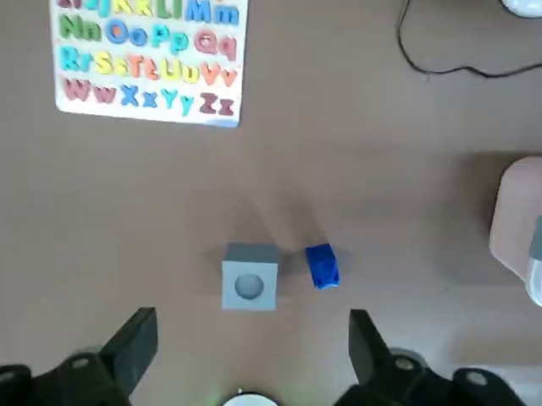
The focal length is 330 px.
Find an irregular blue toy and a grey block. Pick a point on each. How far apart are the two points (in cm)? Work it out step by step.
Irregular blue toy: at (320, 257), depth: about 57.2 cm
Grey block: at (249, 264), depth: about 53.6 cm
Offset across the image: about 12.1 cm
Depth offset = 57.2 - 53.6 = 3.6 cm
Straight-line distance = sqrt(offset across the image^2 + depth offset^2) = sqrt(12.1^2 + 3.6^2) = 12.6 cm
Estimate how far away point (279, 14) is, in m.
0.504
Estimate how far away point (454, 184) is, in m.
0.577
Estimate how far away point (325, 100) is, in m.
0.538
